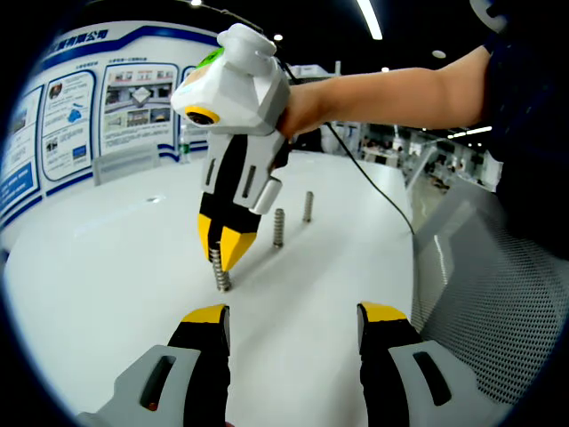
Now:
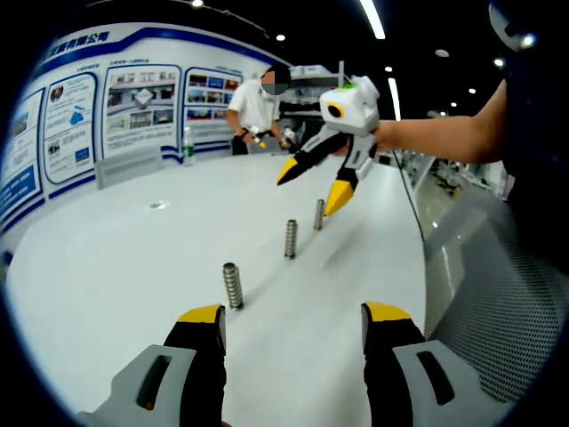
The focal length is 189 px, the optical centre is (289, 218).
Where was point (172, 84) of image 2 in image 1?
[170, 83]
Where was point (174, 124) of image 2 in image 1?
[171, 123]
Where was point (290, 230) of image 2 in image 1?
[278, 219]
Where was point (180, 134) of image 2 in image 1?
[176, 132]
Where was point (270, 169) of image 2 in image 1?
hidden
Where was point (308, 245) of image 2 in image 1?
[296, 235]
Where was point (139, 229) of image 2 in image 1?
[134, 221]
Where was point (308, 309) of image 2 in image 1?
[293, 293]
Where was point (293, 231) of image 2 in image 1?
[281, 220]
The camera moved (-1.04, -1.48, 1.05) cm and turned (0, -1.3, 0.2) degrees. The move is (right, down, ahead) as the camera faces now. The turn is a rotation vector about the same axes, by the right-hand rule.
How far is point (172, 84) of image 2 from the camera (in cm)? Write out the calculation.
In image 1: (170, 83)
Lens distortion: too large to triangulate
Estimated depth ≈ 140.9 cm
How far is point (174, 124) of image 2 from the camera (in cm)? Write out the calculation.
In image 1: (171, 123)
Lens distortion: too large to triangulate
Estimated depth ≈ 167.0 cm
